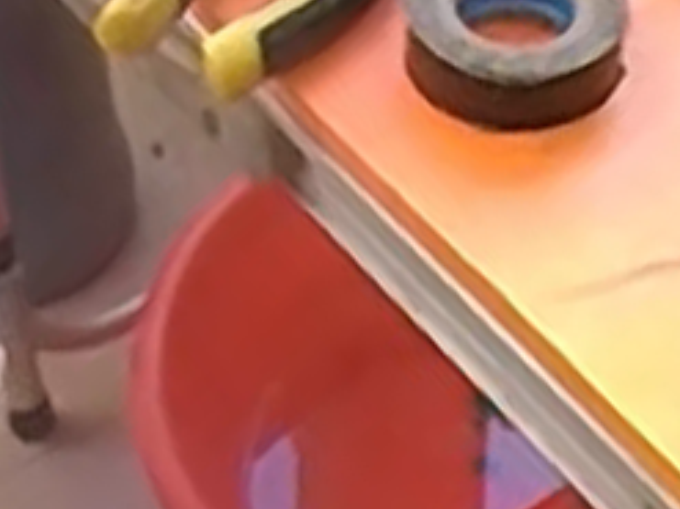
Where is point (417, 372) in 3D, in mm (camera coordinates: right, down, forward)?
(43, 66, 1091)

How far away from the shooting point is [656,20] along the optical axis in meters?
0.495

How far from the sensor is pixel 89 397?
3.525 ft

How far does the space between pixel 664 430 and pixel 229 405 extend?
692mm

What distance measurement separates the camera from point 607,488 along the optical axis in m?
0.444

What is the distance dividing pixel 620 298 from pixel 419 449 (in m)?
0.669

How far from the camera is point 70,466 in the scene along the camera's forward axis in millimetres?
1087

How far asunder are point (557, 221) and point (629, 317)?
34 mm

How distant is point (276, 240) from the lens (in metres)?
1.059

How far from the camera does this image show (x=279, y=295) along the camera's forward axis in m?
1.071

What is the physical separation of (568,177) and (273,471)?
0.647 metres

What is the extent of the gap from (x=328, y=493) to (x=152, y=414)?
177mm

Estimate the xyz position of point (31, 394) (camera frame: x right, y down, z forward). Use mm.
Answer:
(-164, 75, 1062)

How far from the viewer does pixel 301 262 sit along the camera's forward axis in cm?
106.7

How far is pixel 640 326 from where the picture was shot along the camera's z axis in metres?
0.430

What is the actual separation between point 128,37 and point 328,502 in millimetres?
650

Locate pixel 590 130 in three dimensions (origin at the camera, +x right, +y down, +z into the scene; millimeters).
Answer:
(61, -30, 474)

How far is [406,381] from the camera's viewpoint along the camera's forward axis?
43.02 inches
